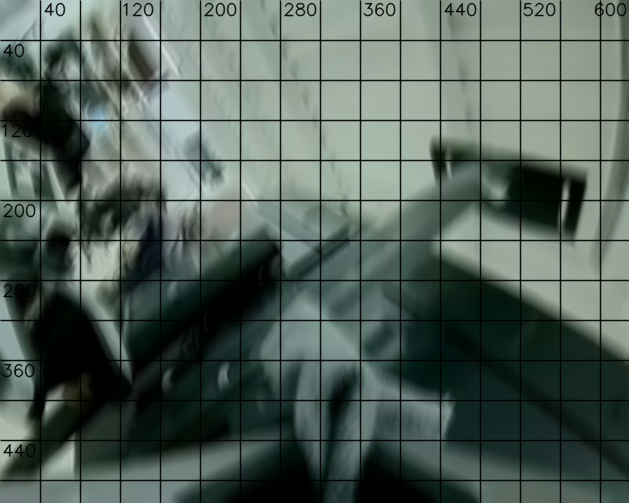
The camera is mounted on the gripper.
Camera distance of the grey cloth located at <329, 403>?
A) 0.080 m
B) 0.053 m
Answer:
A)
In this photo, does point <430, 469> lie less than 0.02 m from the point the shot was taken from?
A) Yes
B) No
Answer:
B)
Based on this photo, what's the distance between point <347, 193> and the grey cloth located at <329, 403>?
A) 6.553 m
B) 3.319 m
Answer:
B)
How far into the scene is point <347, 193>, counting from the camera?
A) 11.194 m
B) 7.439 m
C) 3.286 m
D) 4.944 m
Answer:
C)
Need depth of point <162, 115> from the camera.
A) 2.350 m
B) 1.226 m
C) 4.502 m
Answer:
C)
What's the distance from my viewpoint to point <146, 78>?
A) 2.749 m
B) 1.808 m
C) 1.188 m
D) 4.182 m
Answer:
D)
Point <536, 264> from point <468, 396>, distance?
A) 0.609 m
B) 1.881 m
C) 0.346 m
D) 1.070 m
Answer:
B)
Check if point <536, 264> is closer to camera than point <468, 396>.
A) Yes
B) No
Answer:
B)
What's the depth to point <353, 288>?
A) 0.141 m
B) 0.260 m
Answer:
B)
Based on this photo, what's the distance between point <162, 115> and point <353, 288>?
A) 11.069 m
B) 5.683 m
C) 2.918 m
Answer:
B)
